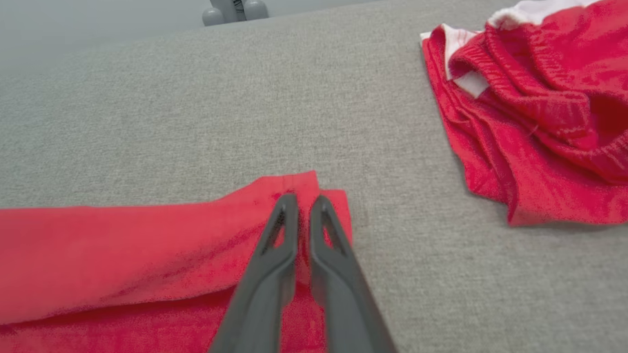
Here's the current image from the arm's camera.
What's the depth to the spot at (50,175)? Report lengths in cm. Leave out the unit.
22.0
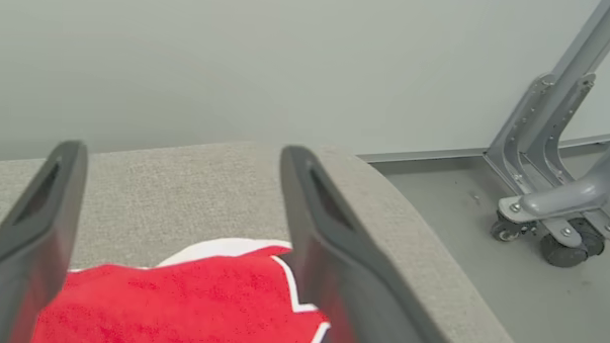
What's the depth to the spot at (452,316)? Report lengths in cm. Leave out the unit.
33.1
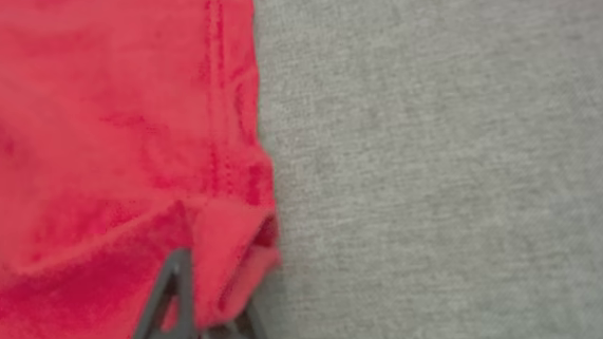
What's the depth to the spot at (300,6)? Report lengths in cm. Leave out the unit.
19.1
